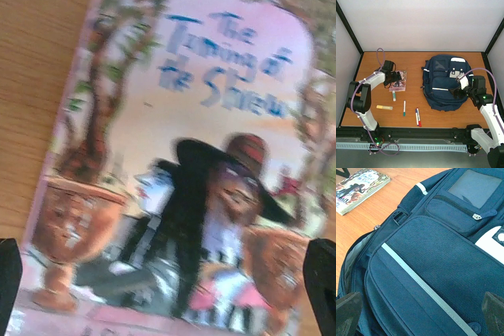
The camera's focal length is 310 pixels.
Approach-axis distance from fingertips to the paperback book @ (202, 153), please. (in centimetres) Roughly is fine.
5 centimeters.

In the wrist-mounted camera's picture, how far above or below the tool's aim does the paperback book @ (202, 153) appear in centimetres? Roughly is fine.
Up: 1 centimeter.

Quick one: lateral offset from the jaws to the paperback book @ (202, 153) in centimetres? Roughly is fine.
Right: 2 centimeters.

